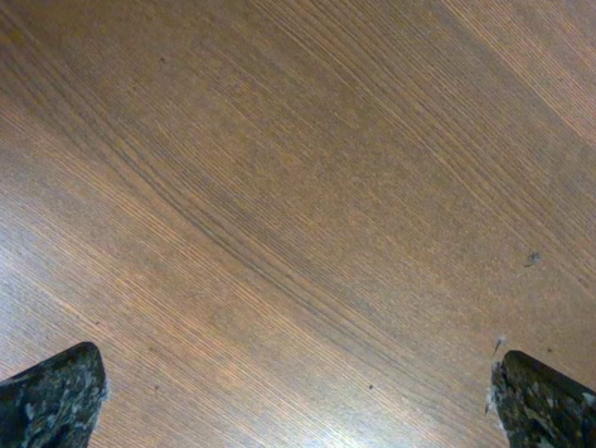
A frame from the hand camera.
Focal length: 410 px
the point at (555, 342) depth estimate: 0.362m
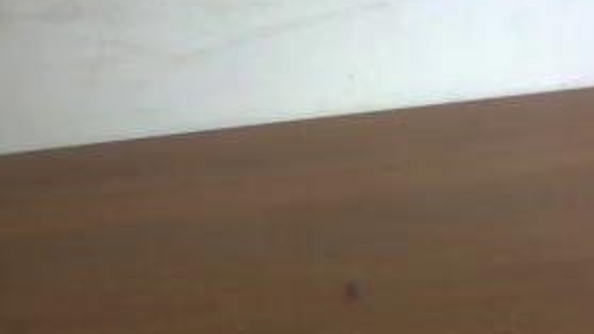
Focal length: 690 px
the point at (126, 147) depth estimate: 0.608m
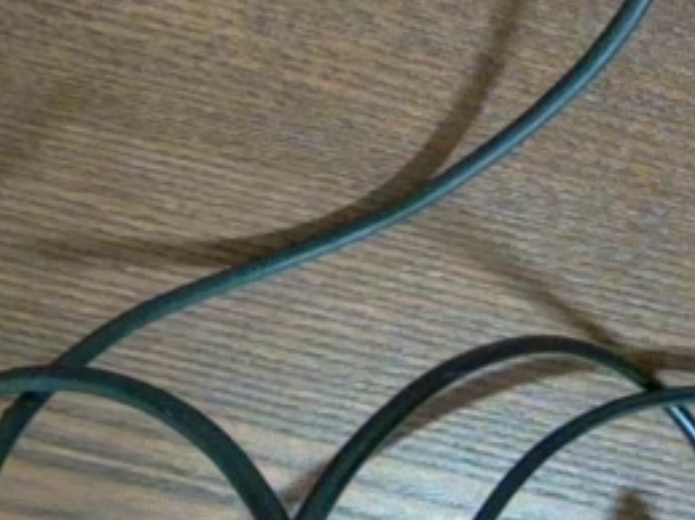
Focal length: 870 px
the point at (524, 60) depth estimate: 0.177m
